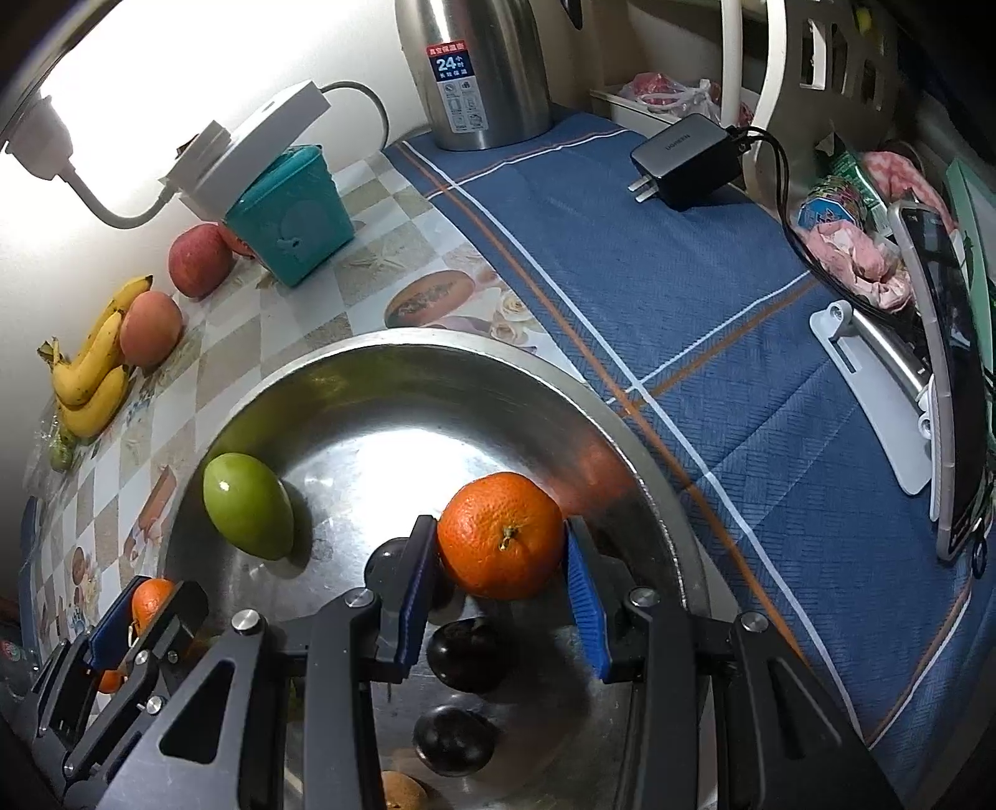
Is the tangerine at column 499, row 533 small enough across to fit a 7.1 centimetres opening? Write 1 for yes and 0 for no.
1

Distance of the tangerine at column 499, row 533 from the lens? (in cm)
10.2 centimetres.

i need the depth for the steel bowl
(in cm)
16.8 centimetres.

